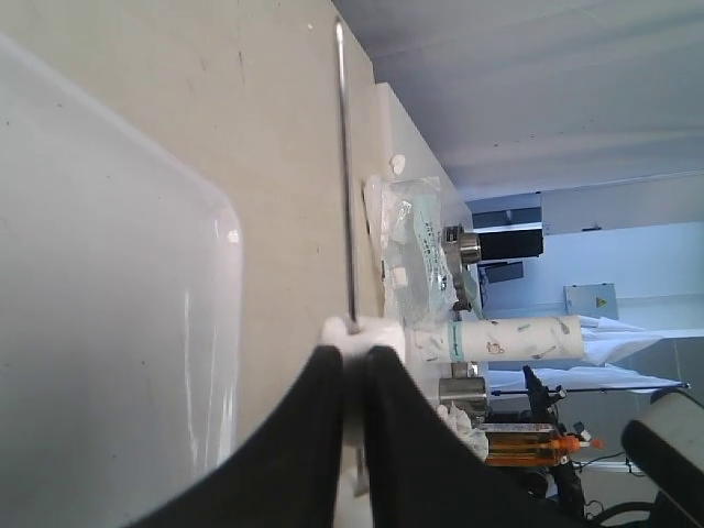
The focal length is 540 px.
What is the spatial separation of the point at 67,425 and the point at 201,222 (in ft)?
0.442

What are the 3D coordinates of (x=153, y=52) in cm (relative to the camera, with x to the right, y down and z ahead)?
(-10.8, -10.2, 29.8)

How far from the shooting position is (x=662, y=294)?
4.116 metres

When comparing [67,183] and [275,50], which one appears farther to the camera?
[275,50]

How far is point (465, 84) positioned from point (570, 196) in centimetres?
287.3

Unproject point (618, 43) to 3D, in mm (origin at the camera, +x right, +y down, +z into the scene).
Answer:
(487, -356, 993)

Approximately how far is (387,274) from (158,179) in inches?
17.31

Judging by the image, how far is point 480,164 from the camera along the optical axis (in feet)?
5.213

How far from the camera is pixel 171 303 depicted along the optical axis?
27.6 centimetres

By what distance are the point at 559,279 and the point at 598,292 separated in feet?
0.978

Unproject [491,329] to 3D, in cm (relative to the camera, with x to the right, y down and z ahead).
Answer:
(21.7, 14.0, 84.0)

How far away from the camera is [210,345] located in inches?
12.02

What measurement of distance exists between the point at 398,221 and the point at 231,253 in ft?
1.341

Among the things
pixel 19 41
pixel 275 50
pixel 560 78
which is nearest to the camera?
pixel 19 41

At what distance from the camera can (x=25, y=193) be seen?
0.669ft

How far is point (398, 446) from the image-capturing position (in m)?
0.078

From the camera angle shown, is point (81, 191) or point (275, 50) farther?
point (275, 50)

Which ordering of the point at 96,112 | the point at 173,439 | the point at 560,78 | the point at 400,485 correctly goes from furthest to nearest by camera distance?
1. the point at 560,78
2. the point at 173,439
3. the point at 96,112
4. the point at 400,485

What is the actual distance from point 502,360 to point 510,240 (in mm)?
3699

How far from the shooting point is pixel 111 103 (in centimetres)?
26.0

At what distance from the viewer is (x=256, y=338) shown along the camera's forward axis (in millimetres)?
364

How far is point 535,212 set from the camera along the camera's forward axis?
424.9 cm

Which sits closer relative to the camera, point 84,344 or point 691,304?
point 84,344
